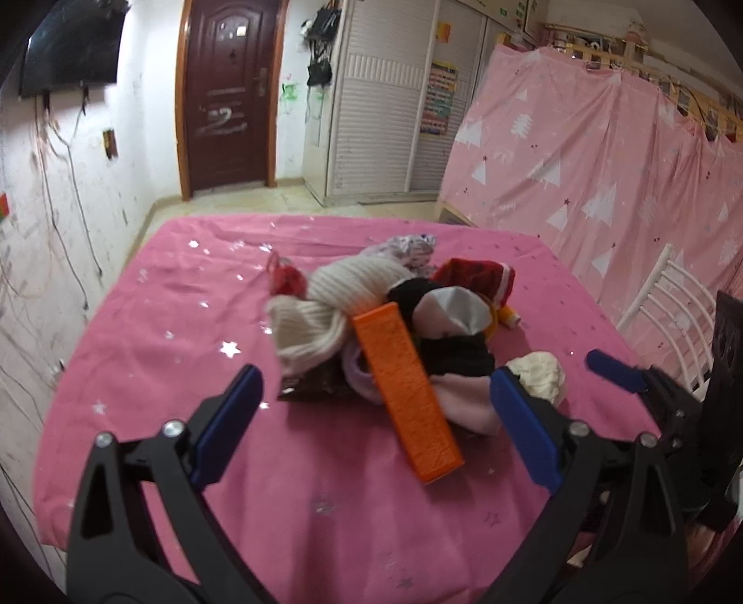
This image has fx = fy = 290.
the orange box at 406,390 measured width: 24 millimeters
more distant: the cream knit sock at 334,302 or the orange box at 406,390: The cream knit sock
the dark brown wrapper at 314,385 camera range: 156 millimeters
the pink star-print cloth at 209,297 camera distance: 220 millimeters
